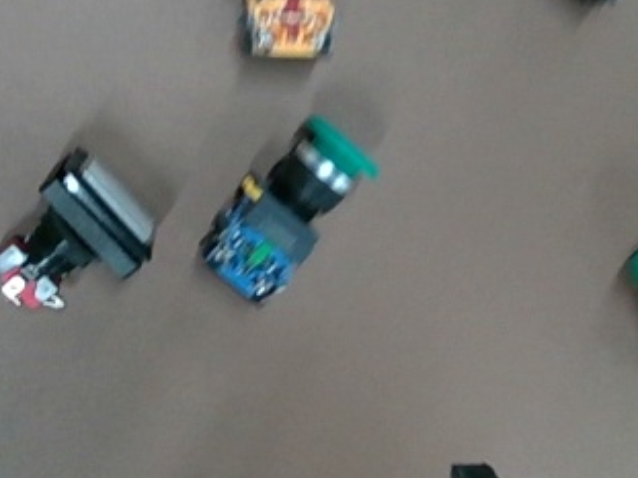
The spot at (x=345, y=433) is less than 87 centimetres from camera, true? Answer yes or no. yes
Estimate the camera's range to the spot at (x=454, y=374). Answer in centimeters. 40.1
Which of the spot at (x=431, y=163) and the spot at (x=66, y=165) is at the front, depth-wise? spot at (x=66, y=165)
